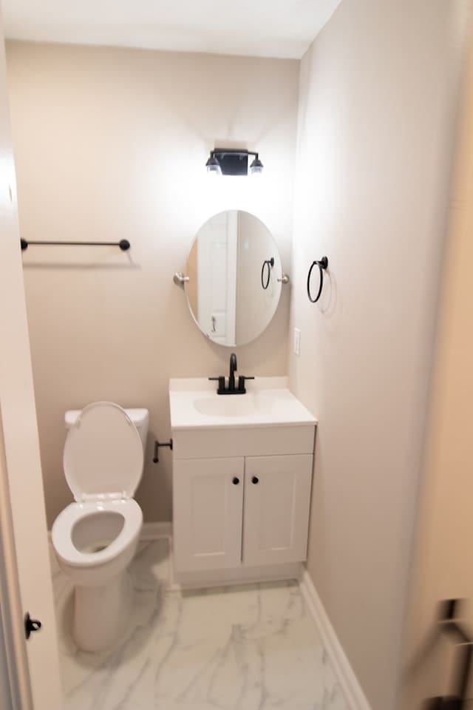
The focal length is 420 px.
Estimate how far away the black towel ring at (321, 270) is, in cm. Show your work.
Opposite edges: (323, 256), (312, 303)
Real size: about 20.4 cm
Apparent size = sqrt((323 - 312)^2 + (303 - 256)^2) = 48 px
Distance = focal length * real size / apparent size = 420 * 20.4 / 48 = 178.5 cm
